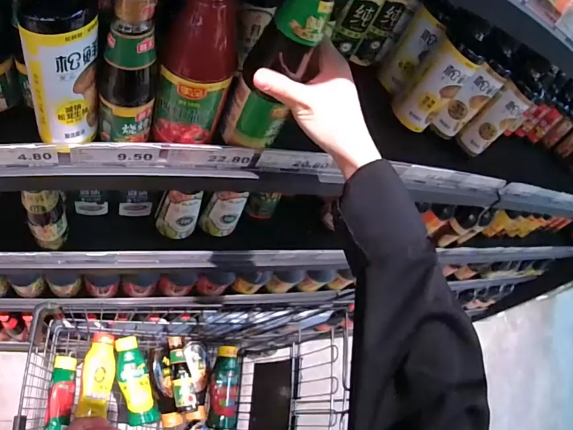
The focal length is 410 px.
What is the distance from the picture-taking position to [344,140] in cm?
35.4

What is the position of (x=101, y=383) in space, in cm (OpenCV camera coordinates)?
(-41.7, 40.2, 82.2)

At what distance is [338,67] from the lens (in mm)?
350

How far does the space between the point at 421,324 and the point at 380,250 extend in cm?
7.3

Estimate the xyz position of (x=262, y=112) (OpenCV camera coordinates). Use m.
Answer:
(-0.020, -0.100, 0.391)

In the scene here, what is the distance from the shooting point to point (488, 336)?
189.2 cm

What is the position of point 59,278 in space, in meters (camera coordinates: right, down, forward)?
(-0.494, 0.139, 0.781)

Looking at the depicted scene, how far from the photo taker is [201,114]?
0.37 metres

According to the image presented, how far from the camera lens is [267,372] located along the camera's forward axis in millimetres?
890

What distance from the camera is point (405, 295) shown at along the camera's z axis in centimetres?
33.5

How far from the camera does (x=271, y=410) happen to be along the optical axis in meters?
0.84

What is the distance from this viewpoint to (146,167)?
16.14 inches

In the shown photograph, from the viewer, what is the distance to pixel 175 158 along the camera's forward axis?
411 millimetres
